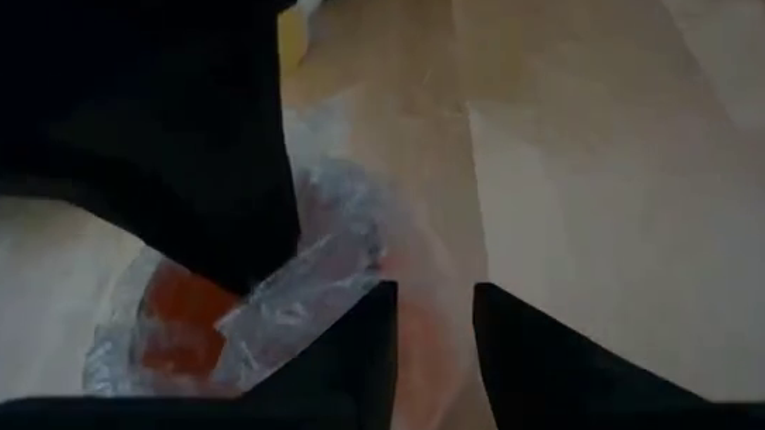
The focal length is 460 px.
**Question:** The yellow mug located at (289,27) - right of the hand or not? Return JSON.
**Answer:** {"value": false}

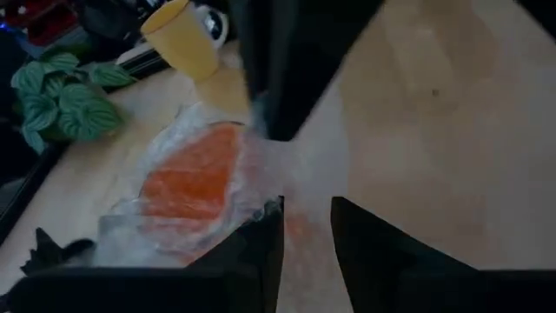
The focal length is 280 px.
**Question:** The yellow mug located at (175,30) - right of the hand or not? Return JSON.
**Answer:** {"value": false}

